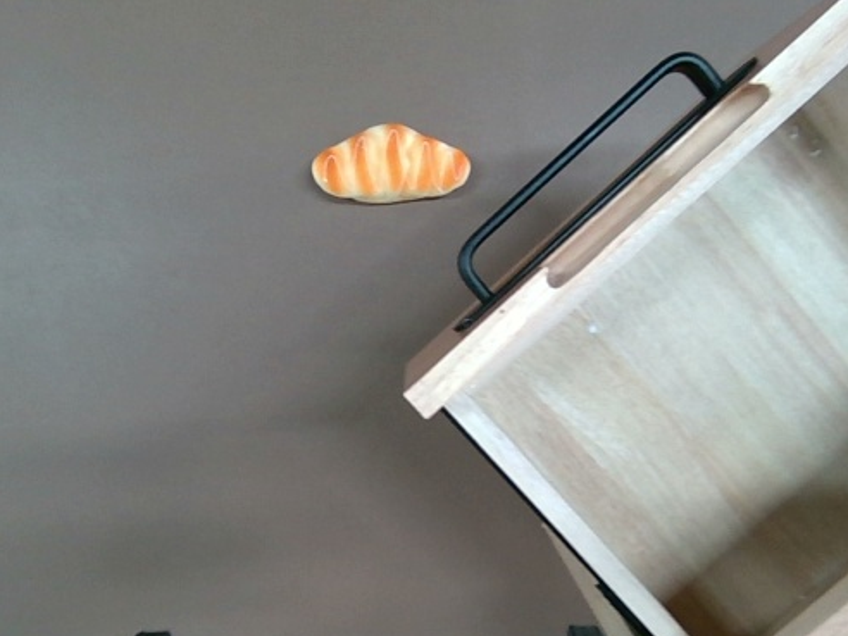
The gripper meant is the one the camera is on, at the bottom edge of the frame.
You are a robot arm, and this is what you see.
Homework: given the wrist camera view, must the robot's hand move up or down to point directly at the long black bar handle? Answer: up
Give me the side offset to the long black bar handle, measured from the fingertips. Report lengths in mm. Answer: 152 right
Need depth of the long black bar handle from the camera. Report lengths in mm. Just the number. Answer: 337
